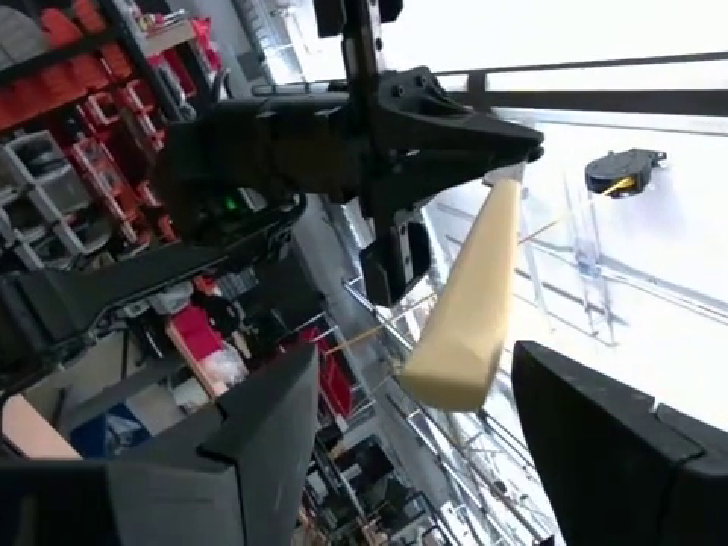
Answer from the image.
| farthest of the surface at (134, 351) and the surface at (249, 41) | the surface at (249, 41) |
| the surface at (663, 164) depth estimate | 253 cm |
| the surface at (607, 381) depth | 8 cm |
